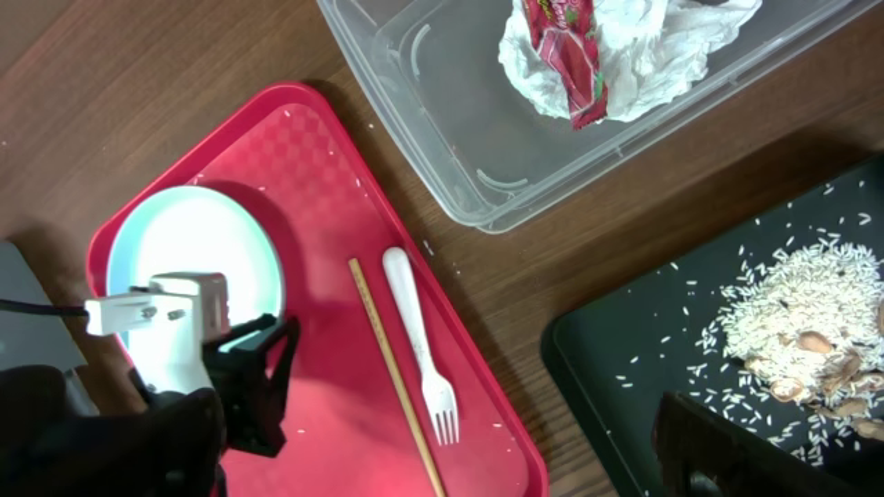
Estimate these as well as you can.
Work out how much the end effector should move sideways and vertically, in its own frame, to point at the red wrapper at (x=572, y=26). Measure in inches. right: 3.4 in, up: 3.2 in
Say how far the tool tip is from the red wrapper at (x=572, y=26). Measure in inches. 11.2 in
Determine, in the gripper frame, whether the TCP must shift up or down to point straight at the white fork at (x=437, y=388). down
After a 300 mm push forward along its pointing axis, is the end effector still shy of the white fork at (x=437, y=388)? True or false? false
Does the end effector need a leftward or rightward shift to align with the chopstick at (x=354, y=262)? left
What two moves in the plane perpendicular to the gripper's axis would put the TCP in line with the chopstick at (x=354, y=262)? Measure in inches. left: 2.8 in, down: 3.8 in
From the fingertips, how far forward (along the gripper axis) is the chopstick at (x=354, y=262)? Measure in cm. 26.2 cm
